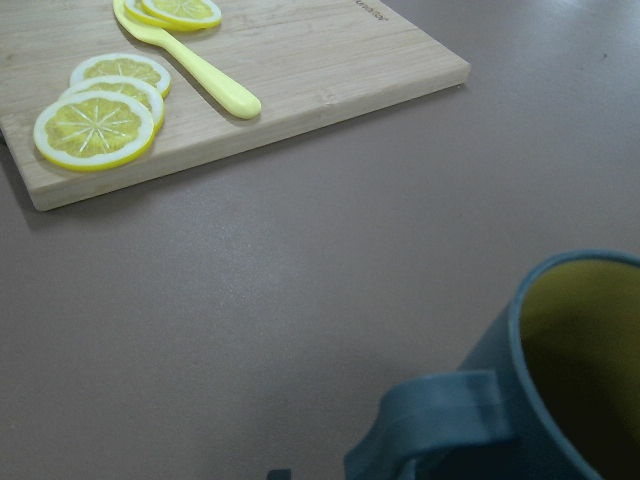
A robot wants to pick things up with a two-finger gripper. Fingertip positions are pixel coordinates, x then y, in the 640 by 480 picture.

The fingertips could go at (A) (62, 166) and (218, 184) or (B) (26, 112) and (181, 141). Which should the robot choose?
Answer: B

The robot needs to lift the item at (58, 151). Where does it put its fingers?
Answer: [[27, 113], [179, 135]]

